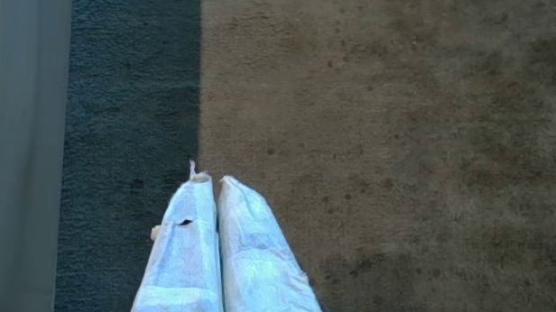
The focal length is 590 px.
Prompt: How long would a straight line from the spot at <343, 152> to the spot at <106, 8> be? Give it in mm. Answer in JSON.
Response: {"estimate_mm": 335}

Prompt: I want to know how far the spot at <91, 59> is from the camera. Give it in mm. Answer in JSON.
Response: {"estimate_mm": 696}

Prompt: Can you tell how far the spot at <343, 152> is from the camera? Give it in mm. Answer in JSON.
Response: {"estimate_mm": 719}

